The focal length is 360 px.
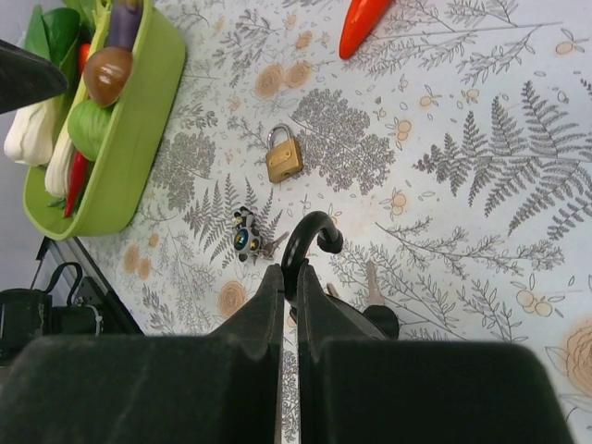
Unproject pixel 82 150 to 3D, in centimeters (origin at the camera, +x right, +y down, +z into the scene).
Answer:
(-28.0, -9.9, 47.1)

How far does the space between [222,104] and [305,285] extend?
0.378 meters

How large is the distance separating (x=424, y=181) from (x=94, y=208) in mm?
396

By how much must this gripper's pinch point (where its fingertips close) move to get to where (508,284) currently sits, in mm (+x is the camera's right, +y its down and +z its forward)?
(131, 17, 72)

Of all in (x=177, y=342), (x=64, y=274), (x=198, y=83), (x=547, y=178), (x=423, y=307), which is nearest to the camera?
(x=177, y=342)

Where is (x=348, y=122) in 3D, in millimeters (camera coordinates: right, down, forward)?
(46, -91, 320)

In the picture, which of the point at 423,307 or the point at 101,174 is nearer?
the point at 423,307

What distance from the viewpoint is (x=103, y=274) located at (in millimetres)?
543

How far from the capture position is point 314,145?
0.339 m

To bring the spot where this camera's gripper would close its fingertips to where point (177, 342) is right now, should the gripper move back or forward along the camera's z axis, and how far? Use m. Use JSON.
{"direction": "back", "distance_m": 0.116}

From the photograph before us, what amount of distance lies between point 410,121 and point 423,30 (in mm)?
79

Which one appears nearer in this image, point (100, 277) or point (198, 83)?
point (198, 83)

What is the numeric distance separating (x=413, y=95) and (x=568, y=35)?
10.0 centimetres

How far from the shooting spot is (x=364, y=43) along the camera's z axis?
326 mm

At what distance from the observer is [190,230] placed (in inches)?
16.95

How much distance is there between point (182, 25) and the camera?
1.791 ft

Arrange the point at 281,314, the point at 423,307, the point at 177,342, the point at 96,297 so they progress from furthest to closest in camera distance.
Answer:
the point at 96,297
the point at 423,307
the point at 281,314
the point at 177,342

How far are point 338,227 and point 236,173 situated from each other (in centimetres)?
15.0

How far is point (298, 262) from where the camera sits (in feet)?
0.457

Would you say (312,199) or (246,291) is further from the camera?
(246,291)

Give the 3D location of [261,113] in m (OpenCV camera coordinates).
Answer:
(-0.038, -0.122, 0.393)

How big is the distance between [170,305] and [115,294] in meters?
0.150

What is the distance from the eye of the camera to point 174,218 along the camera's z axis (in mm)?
456

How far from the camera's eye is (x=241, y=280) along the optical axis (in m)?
0.361

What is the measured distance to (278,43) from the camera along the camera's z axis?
1.310ft

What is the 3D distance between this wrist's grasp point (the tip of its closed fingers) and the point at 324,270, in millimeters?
159

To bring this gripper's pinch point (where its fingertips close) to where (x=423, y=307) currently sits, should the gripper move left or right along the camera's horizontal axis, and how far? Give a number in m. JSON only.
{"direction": "right", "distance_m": 0.089}
